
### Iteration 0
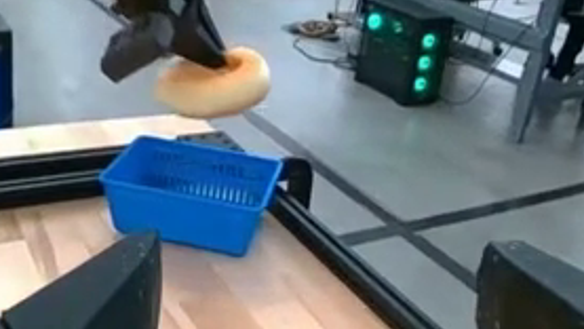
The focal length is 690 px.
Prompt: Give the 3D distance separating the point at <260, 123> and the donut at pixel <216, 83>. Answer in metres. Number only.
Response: 2.62


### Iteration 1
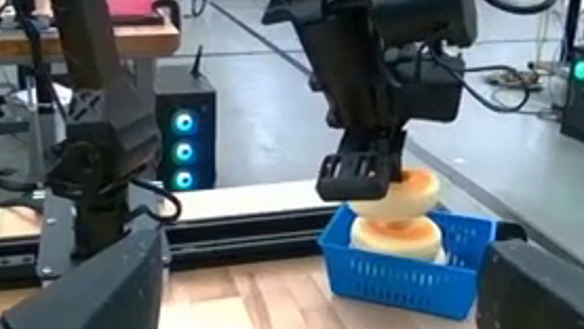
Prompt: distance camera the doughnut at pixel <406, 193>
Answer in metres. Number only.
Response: 0.62

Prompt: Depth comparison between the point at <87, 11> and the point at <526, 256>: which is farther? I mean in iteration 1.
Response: point at <87, 11>

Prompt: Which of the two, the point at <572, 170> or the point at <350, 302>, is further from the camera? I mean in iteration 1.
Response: point at <572, 170>


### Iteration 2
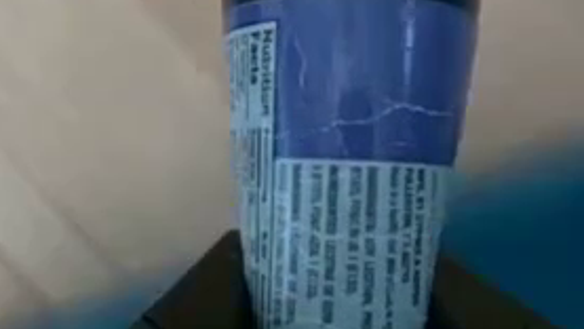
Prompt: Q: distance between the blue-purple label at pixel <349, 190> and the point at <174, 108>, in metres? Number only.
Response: 0.15

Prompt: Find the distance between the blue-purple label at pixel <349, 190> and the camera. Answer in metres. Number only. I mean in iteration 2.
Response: 0.08

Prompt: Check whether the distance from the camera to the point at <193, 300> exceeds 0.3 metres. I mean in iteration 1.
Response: yes


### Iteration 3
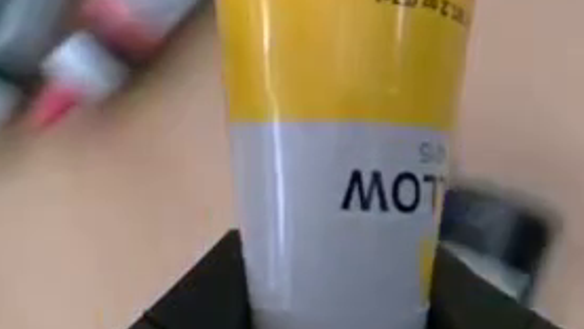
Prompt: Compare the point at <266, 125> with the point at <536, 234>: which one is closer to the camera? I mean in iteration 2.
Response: point at <266, 125>

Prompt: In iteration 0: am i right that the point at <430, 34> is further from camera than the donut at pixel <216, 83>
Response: yes


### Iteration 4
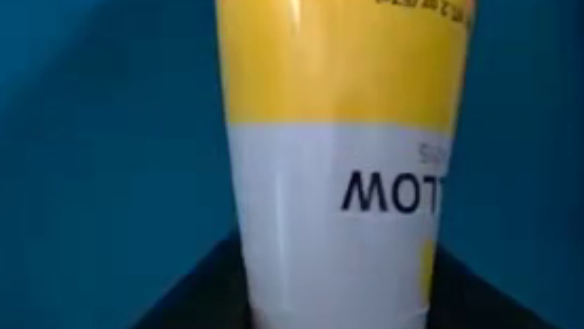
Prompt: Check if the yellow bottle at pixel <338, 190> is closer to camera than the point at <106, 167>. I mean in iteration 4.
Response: yes

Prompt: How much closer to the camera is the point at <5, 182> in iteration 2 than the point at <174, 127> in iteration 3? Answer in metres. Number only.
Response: 0.05

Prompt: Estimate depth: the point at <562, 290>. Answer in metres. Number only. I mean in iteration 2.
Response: 0.21

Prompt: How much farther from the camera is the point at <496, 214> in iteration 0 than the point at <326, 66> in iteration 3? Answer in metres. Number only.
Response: 2.61

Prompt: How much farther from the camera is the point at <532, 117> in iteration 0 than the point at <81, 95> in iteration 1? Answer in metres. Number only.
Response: 3.17

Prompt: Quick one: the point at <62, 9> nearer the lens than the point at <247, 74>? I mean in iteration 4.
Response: no

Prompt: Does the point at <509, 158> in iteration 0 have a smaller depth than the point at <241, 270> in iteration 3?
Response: no

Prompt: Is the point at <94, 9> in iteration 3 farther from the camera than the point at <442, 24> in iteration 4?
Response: yes

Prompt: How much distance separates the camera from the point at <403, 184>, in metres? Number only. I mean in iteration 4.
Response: 0.07

